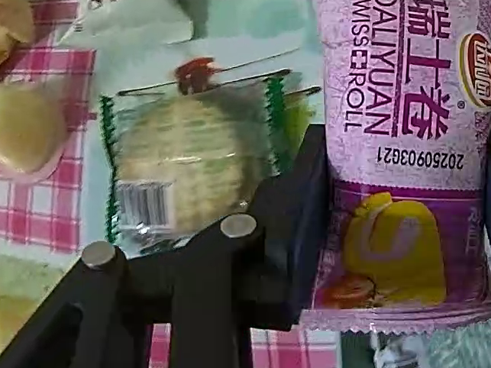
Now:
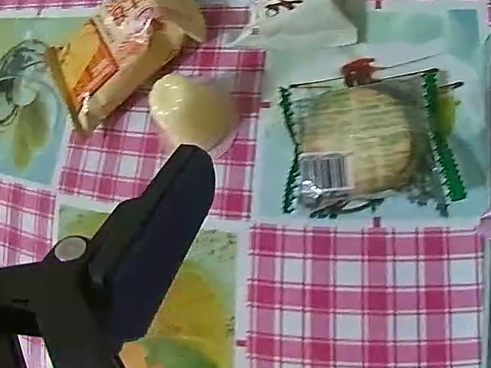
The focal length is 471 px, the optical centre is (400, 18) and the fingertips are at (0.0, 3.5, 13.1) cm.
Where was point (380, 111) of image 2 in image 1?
[206, 128]
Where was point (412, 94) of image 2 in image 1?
[252, 104]
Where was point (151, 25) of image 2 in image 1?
out of view
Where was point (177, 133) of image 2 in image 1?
out of view
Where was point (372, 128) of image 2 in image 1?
[196, 151]
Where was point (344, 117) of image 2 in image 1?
[165, 135]
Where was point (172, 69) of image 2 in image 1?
[3, 73]
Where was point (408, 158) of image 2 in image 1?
[240, 190]
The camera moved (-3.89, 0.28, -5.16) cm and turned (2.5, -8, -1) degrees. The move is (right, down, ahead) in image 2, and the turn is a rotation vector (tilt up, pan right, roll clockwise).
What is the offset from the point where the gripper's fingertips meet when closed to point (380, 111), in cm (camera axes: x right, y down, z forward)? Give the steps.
Same point in image 1: (206, 128)
Lens distortion: too large to triangulate
Depth by eye ≈ 21.3 cm
Right of the camera = (x - centre x) * depth / focal length = (380 - 400) * 21.3 / 471 = -0.9 cm
Down from the camera = (y - centre y) * depth / focal length = (111 - 18) * 21.3 / 471 = 4.2 cm
From the fingertips = (right, down, depth) - fingertips = (-0.9, 4.2, 21.3) - (0.0, 3.5, 13.1) = (-0.9, 0.7, 8.2) cm
Between the fingers? no
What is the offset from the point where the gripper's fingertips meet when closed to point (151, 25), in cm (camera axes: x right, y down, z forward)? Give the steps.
Same point in image 1: out of view, so can't triangulate
Depth by eye ≈ 22.1 cm
Right of the camera ≈ -13.0 cm
Down from the camera ≈ 0.4 cm
From the fingertips = (right, down, depth) - fingertips = (-13.0, 0.4, 22.1) - (0.0, 3.5, 13.1) = (-13.0, -3.1, 9.0) cm
Between the fingers? no
